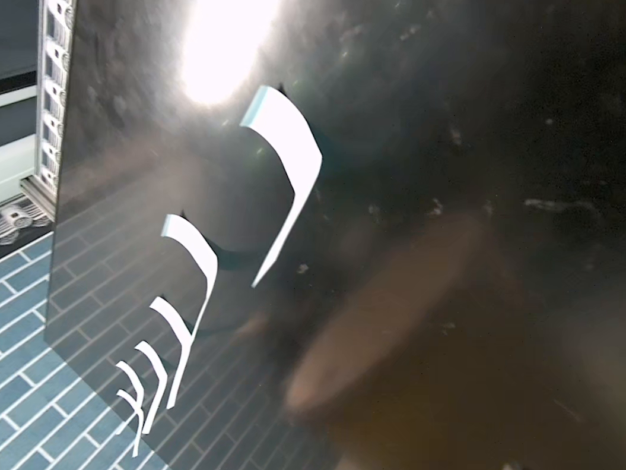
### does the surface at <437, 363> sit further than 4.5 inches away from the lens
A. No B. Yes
B

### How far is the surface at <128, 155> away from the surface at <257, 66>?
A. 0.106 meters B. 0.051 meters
A

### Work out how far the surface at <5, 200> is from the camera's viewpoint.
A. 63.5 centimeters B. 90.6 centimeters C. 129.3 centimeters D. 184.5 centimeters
B

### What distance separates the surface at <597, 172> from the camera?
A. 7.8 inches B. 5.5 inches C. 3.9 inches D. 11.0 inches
C

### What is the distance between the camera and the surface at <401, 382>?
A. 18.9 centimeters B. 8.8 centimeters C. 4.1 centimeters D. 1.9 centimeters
A

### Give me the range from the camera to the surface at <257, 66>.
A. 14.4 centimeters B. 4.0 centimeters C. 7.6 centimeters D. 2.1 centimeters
A

